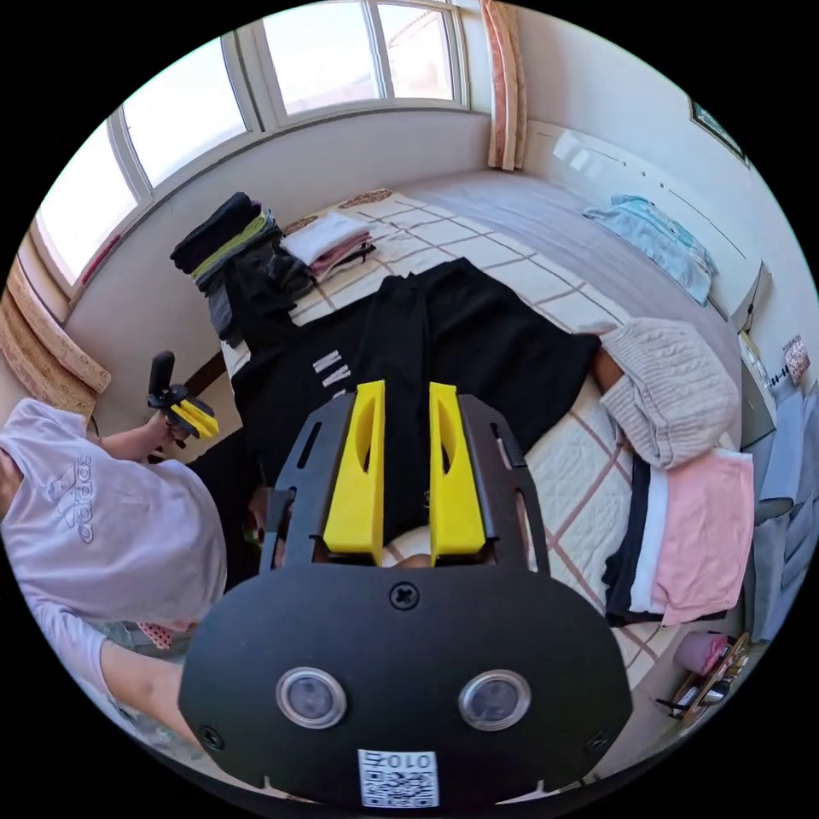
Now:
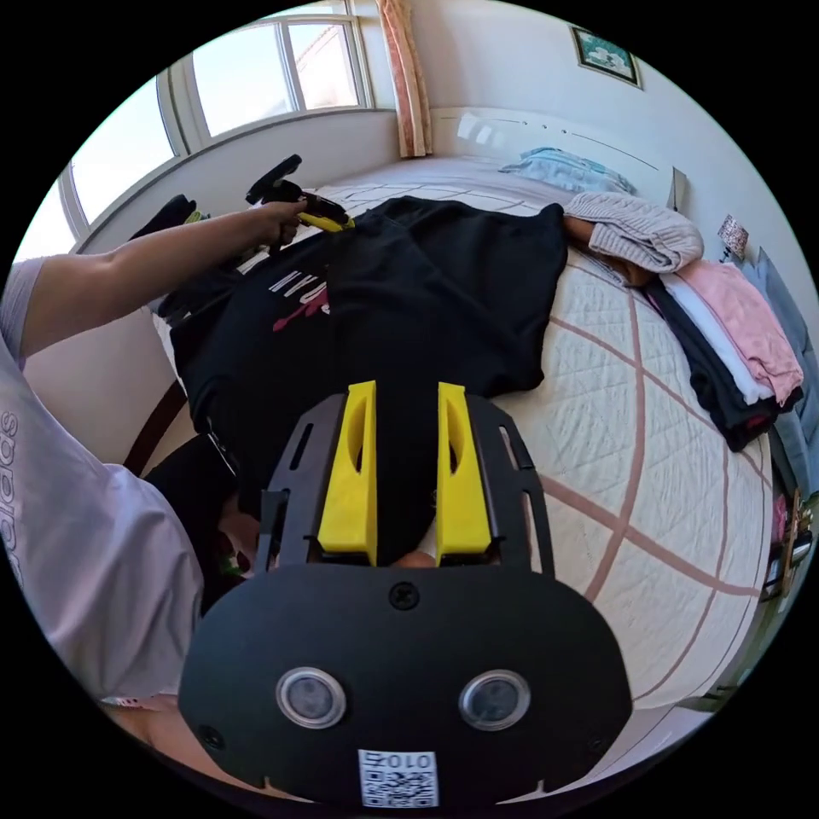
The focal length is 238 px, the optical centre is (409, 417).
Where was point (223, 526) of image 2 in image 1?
[251, 506]
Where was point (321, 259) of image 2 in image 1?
[359, 344]
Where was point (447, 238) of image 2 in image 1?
[470, 355]
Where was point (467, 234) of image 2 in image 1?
[489, 355]
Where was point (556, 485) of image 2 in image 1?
hidden
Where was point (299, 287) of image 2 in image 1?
[335, 378]
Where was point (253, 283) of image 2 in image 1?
[302, 346]
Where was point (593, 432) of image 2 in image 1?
hidden
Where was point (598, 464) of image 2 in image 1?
hidden
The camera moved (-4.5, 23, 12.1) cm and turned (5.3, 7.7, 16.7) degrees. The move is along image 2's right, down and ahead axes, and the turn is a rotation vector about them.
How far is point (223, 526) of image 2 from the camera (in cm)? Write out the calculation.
Match in image 1: (251, 506)
Lens distortion: too large to triangulate
Estimated depth ≈ 40.1 cm
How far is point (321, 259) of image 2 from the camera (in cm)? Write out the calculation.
Match in image 1: (359, 344)
Lens distortion: too large to triangulate
Estimated depth ≈ 37.4 cm
